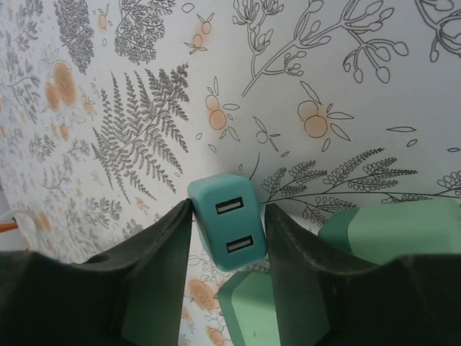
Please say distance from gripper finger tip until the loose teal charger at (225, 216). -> 16 mm
